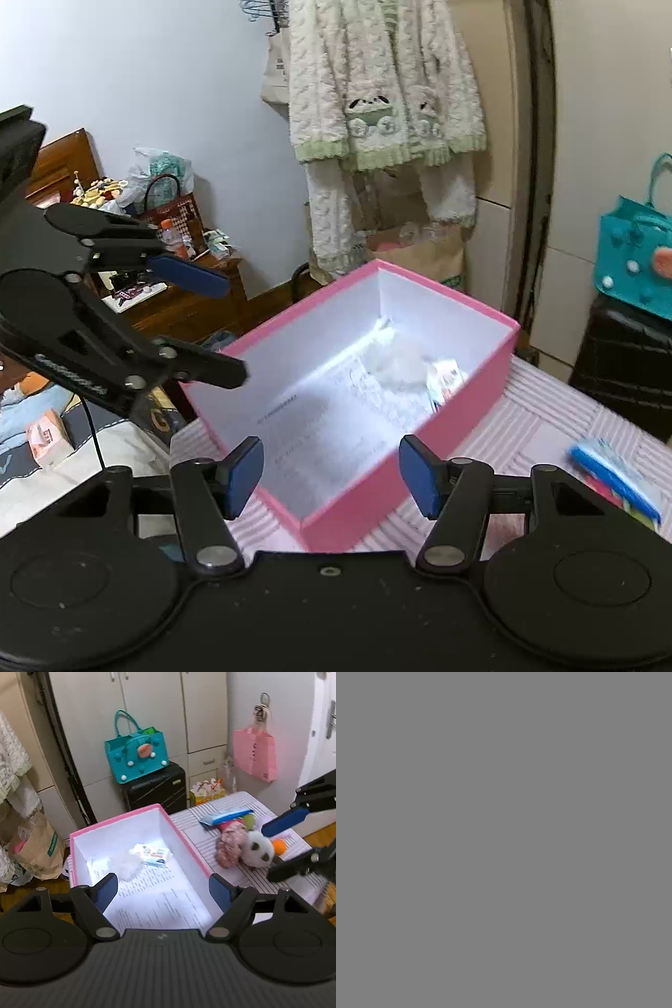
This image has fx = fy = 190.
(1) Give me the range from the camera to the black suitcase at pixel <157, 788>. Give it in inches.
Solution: I'd estimate 38.7 inches.
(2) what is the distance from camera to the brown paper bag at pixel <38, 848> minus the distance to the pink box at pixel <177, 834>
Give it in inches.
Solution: Roughly 20.6 inches farther from the camera.
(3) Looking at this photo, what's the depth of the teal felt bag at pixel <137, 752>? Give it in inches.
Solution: 32.9 inches or so.
